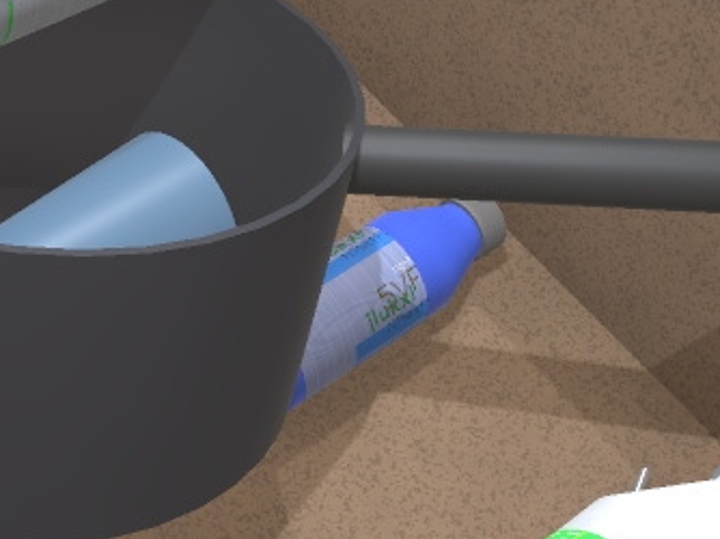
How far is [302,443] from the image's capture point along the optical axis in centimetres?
55.1

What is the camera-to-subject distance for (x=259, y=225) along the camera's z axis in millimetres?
370

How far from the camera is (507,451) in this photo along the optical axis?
22.25 inches

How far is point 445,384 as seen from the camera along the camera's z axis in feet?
1.895

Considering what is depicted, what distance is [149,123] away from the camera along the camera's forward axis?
535mm

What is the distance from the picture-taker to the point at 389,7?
0.615 m

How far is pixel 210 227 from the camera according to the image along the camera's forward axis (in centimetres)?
46.9

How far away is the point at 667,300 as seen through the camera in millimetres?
566

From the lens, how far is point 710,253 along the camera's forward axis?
533 mm
